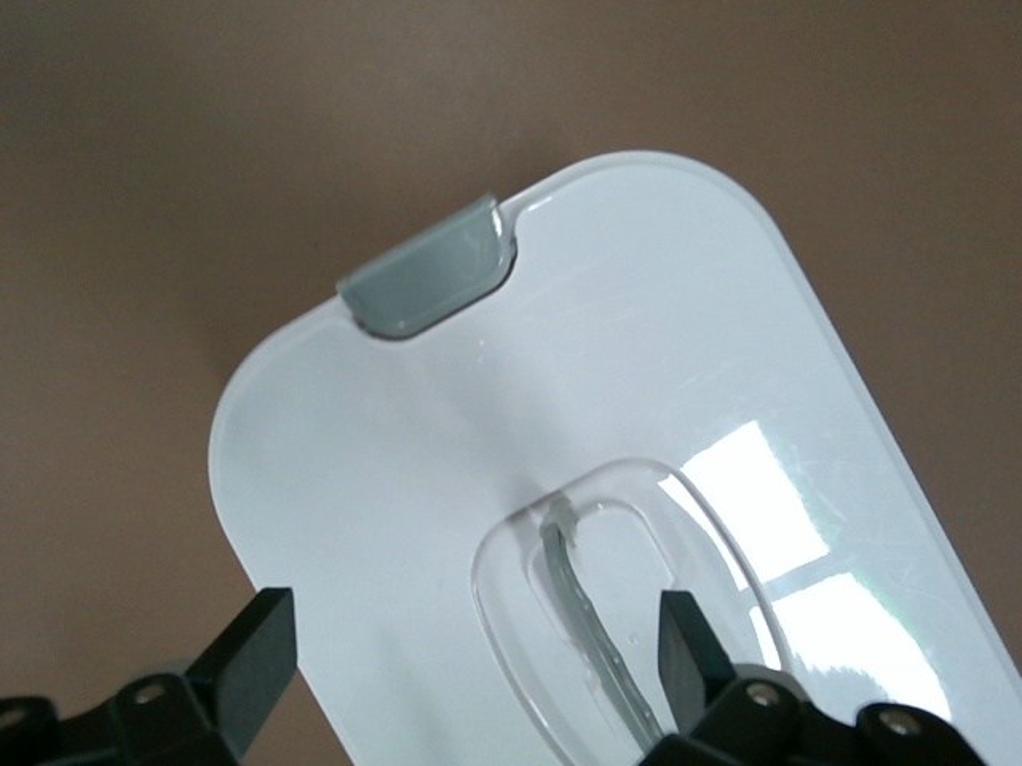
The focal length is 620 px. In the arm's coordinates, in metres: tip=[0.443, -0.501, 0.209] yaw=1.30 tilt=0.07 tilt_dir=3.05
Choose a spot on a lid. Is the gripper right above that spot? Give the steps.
Lid: at (655, 350)
Spot straight below the gripper: (490, 554)
Error right in the picture ≈ 0.060 m
Error up in the picture ≈ 0.074 m
Picture right, in the arm's axes = (cos(yaw), sin(yaw)) = (cos(1.30), sin(1.30)) = (0.267, 0.964)
Picture up, in the arm's axes = (-sin(yaw), cos(yaw)) = (-0.964, 0.267)
Move = error right × picture right + error up × picture up = 0.060 × (0.267, 0.964) + 0.074 × (-0.964, 0.267) = (-0.055, 0.078) m
Goal = tip + move = (0.443, -0.501) + (-0.055, 0.078) = (0.388, -0.423) m
Length of the move = √((-0.055)² + 0.078²) = 0.095 m
Lined up (within 0.02 m)? 0.095 ≥ 0.02, so no
